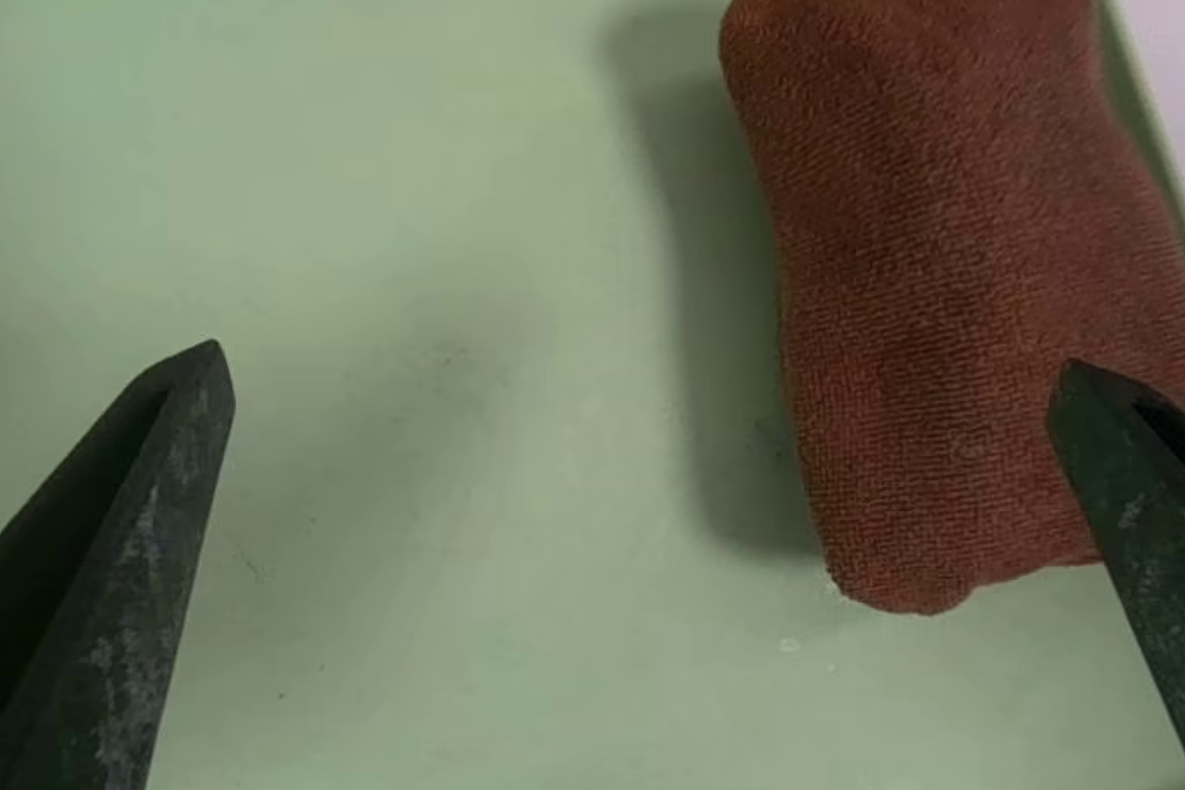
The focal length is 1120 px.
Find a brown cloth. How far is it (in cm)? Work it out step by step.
Position in the image: (977, 240)
Edges: (781, 309), (1175, 224)
Size in pixels = √((1175 - 781)² + (309 - 224)²) = 403 px
Physical size ≈ 7.2 cm
Distance from the camera = focal length · physical size / size in pixels = 1120 · 7.2 / 403 = 20.0 cm
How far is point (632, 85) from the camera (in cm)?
24.7
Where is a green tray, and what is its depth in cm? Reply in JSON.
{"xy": [257, 85], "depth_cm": 23.4}
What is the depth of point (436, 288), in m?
0.237
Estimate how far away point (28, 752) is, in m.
0.073
